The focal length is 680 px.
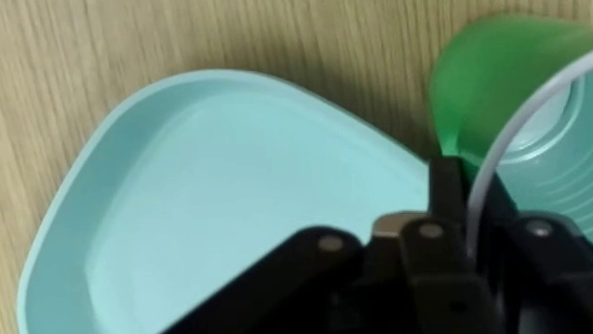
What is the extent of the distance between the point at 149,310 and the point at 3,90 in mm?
115

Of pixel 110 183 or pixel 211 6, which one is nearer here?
pixel 211 6

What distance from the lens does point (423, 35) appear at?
0.256 meters

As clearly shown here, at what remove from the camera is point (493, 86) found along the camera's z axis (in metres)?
0.167

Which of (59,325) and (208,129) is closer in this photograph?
(208,129)

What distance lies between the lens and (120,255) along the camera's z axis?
30.8 centimetres

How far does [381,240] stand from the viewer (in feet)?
0.446

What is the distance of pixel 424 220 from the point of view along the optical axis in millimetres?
132

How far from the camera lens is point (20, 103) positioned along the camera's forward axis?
0.293 m

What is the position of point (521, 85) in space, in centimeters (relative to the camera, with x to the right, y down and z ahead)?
(5.0, -1.8, 14.8)

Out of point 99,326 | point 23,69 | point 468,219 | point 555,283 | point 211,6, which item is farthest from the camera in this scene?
point 99,326

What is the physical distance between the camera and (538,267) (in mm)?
118

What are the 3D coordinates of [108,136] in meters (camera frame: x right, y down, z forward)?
(-0.073, -0.012, 0.270)

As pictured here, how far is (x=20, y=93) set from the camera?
11.48 inches

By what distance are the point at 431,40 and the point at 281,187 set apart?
86 millimetres

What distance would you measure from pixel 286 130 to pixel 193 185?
48mm

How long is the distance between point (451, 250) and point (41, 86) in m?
0.220
